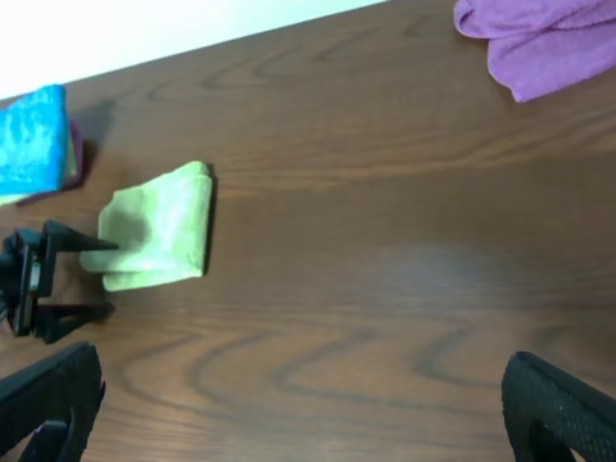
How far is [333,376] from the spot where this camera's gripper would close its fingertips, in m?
0.31

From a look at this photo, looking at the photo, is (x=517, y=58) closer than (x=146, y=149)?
Yes

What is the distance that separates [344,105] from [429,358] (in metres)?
0.35

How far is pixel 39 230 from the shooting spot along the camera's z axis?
623 mm

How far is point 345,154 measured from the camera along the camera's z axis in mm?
520

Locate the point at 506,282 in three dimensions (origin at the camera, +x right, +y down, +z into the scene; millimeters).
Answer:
(183, 48, 388)

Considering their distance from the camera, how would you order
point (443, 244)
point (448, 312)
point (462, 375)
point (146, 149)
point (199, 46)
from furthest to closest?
point (199, 46) > point (146, 149) > point (443, 244) > point (448, 312) > point (462, 375)

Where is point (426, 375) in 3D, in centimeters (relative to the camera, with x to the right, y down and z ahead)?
(10.4, 12.7, 36.8)

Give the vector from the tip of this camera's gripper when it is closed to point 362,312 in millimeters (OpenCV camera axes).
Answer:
(56, 46, 319)

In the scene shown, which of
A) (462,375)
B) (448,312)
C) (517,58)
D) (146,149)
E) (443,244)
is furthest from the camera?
(146,149)

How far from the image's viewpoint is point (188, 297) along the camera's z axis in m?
0.48

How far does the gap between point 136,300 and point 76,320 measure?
0.222 ft

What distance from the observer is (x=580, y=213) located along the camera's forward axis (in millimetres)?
400

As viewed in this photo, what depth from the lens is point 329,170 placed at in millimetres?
516

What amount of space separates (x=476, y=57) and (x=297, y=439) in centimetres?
49.9

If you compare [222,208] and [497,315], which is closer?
[497,315]

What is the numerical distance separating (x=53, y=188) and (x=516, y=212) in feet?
2.03

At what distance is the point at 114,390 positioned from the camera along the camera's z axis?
44.9 cm

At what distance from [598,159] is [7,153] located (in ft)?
2.58

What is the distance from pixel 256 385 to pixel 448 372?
0.592 ft

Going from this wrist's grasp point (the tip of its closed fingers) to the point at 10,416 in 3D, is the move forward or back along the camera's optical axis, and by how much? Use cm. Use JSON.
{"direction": "back", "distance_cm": 2.9}

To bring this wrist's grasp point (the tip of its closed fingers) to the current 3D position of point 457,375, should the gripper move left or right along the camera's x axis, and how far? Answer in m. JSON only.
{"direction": "right", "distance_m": 0.131}

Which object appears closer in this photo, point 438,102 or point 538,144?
point 538,144

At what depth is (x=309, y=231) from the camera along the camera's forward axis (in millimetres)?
479

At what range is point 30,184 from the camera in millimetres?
600

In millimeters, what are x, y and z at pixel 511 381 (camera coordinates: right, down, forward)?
(45, 34, 94)

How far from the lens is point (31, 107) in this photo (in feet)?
2.11
